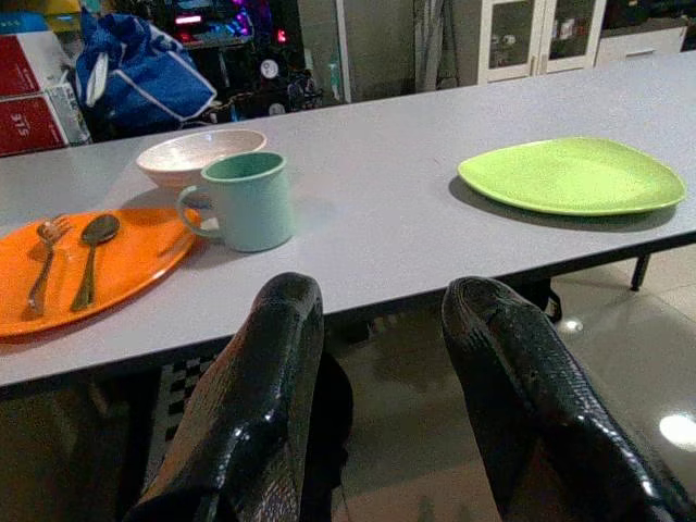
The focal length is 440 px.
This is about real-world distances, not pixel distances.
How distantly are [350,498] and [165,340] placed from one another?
0.704 meters

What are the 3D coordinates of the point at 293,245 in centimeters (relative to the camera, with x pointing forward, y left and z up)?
(43.5, 5.4, 1.1)

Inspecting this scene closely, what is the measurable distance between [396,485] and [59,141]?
97.5 centimetres

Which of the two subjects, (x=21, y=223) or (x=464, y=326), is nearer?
(x=464, y=326)

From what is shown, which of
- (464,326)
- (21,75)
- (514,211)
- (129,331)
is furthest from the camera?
(21,75)

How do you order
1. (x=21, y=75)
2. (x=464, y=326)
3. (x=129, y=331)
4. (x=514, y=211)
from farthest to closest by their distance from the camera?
(x=21, y=75) → (x=514, y=211) → (x=129, y=331) → (x=464, y=326)

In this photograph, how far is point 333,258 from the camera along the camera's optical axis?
409 mm

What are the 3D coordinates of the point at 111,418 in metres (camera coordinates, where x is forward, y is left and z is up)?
(1.006, 0.541, -0.371)

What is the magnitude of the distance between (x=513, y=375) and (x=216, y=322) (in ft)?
1.014

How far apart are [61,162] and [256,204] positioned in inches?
22.42

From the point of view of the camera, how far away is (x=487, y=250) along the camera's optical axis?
396 millimetres

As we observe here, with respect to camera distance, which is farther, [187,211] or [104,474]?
[104,474]

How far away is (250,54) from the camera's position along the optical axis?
1.169 m

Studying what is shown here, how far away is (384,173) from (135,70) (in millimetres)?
668

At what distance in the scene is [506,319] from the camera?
0.242 feet

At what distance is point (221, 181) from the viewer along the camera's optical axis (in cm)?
38.5

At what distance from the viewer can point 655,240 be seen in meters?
0.384

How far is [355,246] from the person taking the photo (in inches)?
16.65

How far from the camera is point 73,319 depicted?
0.350m

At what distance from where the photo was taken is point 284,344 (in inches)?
2.71

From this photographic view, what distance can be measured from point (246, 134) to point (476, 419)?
0.558m

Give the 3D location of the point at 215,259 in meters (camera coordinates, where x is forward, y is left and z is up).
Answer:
(0.425, 0.127, -0.003)

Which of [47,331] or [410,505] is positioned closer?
[47,331]
